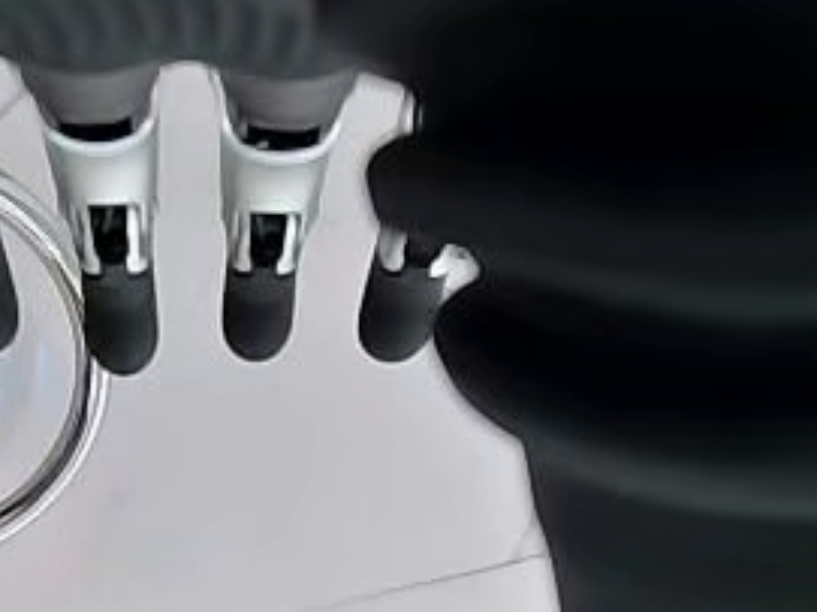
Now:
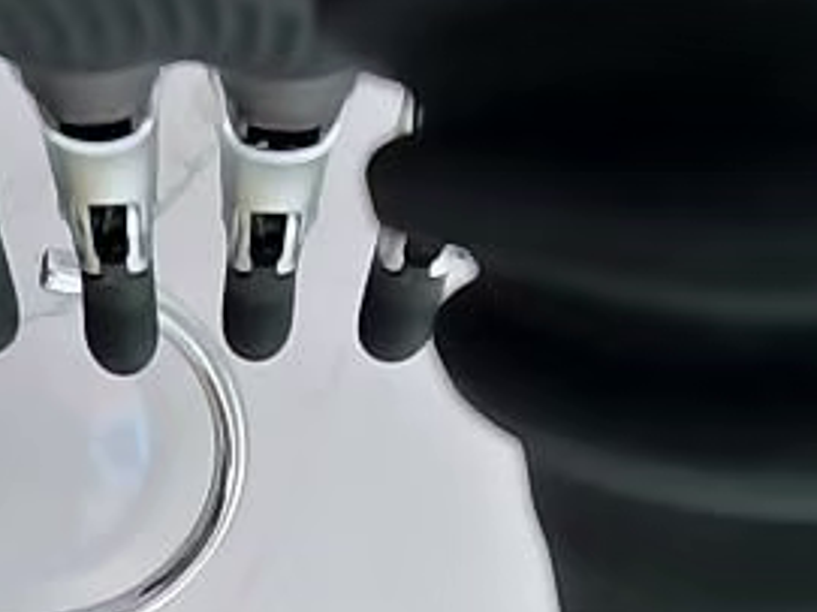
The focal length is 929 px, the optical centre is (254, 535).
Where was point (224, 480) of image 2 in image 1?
[86, 398]
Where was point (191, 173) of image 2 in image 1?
hidden
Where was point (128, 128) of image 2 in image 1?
on the gripper
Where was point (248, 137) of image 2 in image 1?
on the gripper
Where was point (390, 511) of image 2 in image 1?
[263, 435]
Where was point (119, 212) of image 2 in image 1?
on the gripper
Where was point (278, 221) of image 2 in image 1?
on the gripper
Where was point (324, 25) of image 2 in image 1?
on the gripper
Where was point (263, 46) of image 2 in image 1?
on the gripper
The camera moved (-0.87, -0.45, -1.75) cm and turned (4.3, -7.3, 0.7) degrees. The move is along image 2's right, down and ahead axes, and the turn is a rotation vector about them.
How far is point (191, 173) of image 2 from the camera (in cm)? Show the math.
In image 1: hidden, so can't triangulate
Depth by eye: about 58.4 cm
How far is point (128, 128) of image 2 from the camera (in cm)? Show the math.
In image 1: it moves with the camera, so can't triangulate
Depth by eye: about 12.6 cm
